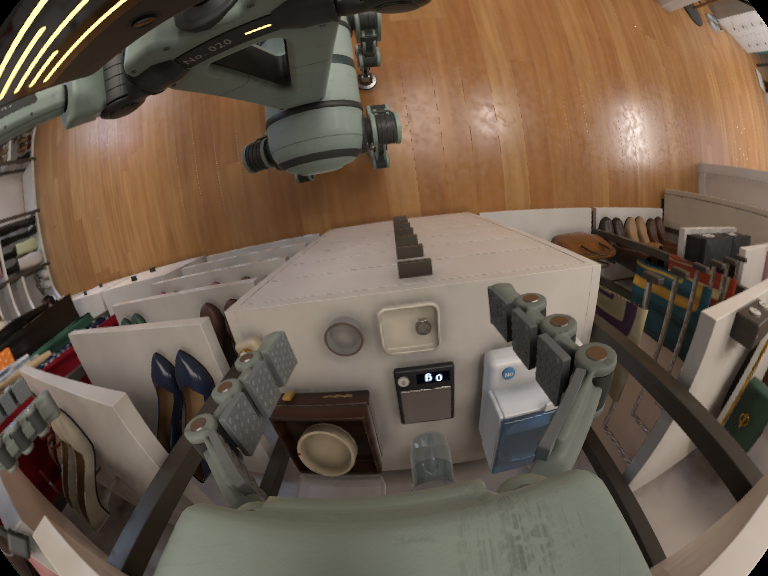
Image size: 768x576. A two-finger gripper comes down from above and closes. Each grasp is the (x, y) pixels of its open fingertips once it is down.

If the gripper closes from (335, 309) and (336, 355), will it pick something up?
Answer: Yes

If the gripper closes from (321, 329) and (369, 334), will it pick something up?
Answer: Yes

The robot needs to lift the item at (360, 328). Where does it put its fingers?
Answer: [[319, 326], [370, 341]]

